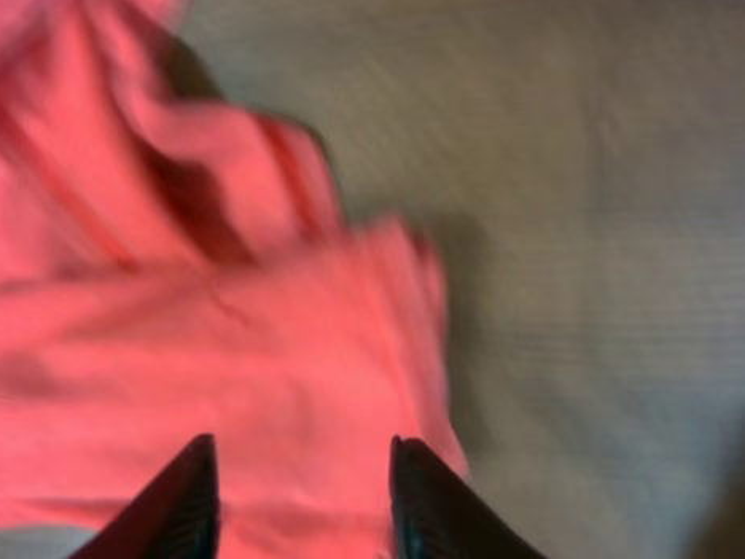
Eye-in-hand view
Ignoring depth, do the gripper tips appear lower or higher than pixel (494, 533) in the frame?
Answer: higher
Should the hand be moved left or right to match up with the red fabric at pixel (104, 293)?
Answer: left
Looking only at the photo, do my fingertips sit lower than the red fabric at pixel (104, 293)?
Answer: yes
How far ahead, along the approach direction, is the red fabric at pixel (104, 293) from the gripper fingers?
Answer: 3.6in
